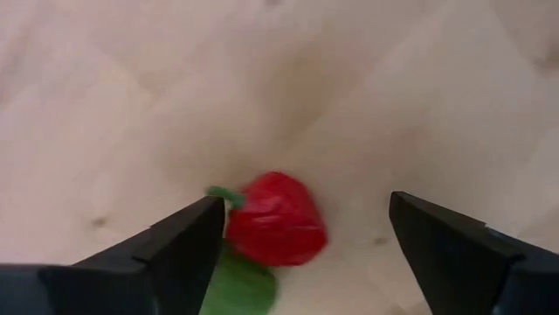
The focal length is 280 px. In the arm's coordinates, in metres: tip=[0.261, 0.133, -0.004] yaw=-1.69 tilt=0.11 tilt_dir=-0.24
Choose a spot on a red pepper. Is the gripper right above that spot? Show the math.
Red pepper: pixel (276, 228)
Going straight down, the gripper lands at: (308, 209)
Gap right in the image ≈ -0.012 m
Gap up in the image ≈ 0.000 m
Image right, in the arm's axes = (cos(yaw), sin(yaw)) = (cos(-1.69), sin(-1.69)) = (-0.119, -0.993)
Image up, in the arm's axes = (-sin(yaw), cos(yaw)) = (0.993, -0.119)
Move = gap right × image right + gap up × image up = -0.012 × (-0.119, -0.993) + 0.000 × (0.993, -0.119) = (0.001, 0.012) m
New position = tip + move = (0.261, 0.133) + (0.001, 0.012) = (0.262, 0.145) m
Length of the move = √(0.001² + 0.012²) = 0.012 m
Lined up (within 0.02 m)? 0.012 < 0.02, so yes
